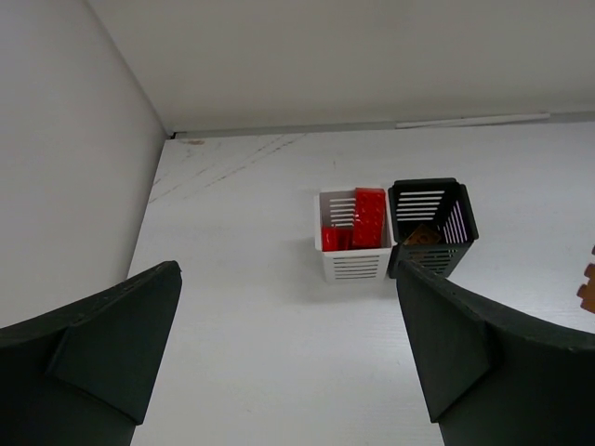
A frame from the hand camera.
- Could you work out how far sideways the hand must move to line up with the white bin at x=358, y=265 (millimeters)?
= 73 to the right
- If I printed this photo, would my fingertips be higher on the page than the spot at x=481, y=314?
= yes
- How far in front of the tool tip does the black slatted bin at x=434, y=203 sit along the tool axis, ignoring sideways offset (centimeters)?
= 22.0
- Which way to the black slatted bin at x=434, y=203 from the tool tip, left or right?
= right
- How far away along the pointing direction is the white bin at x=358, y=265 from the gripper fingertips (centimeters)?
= 14.7
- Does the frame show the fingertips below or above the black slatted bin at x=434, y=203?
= below
